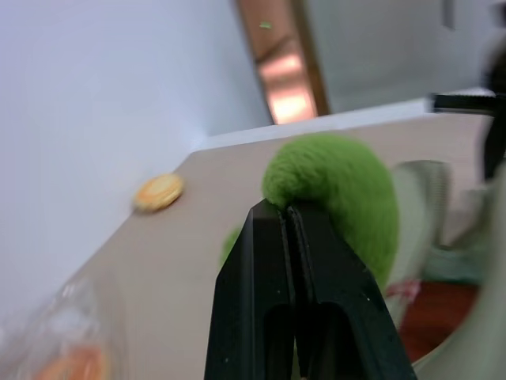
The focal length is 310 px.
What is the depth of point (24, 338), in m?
0.430
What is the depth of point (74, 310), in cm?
41.9
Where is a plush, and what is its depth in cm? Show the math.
Location: (339, 190)
Endpoints: (282, 146), (398, 237)
Apparent size = √((398 − 282)² + (237 − 146)²) = 147 px
Real size ≈ 4.2 cm
Depth = focal length × real size ÷ apparent size = 310 × 4.2 ÷ 147 = 8.9 cm
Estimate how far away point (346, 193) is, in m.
0.082
